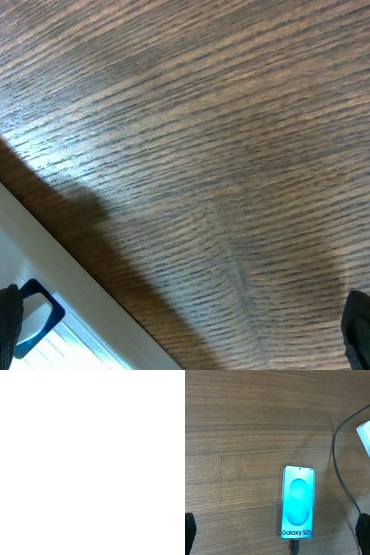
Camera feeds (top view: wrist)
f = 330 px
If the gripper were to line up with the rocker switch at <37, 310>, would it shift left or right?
My answer: left.
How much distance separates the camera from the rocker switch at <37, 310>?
10.0cm, roughly.
